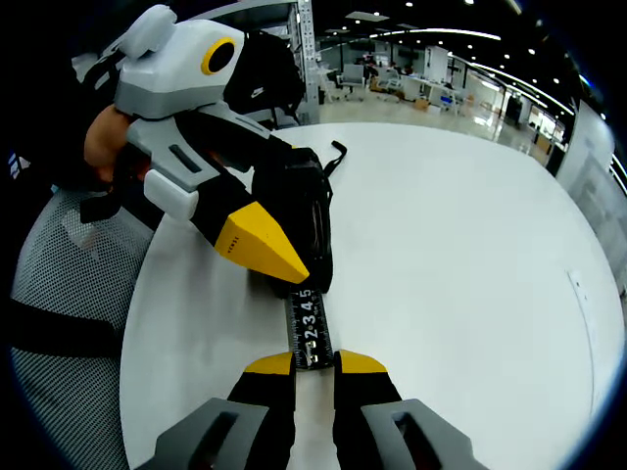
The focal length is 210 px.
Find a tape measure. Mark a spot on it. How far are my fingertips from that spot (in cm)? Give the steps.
Where the fingertips would meet: at (323, 344), depth ~ 12.5 cm
Tape measure: at (308, 327), depth ~ 12.1 cm
Ahead = object depth - fingertip depth = 12.1 - 12.5 = -0.4 cm
Right of the fingertips ~ -0.9 cm
Down from the fingertips ~ -1.4 cm
Total distance = sqrt(ahead**2 + right**2 + down**2) = sqrt((-0.4)**2 + (-0.9)**2 + (-1.4)**2) = 1.7 cm
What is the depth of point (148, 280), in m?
0.17
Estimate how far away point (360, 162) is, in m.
0.27
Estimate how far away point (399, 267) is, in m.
0.16
